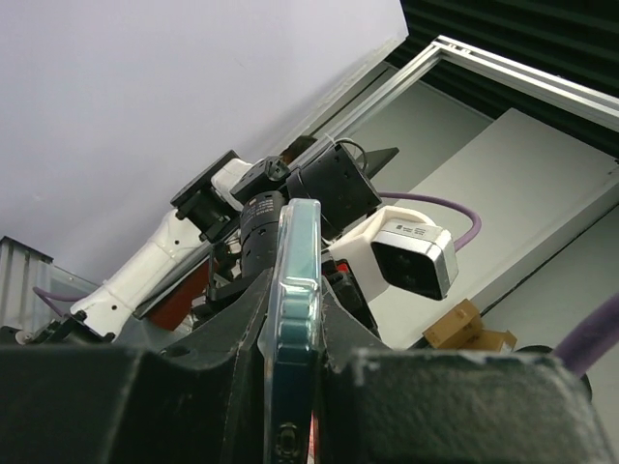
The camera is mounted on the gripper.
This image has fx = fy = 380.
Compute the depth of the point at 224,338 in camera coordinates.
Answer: 83 mm
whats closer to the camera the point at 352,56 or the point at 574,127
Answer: the point at 352,56
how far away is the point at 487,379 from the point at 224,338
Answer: 61 mm
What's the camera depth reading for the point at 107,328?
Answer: 495 mm
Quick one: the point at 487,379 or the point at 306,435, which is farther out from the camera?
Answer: the point at 306,435
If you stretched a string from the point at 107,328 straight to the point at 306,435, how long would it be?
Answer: 495 mm
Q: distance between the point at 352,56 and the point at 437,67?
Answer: 2722 mm
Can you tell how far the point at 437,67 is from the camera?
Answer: 3195 mm
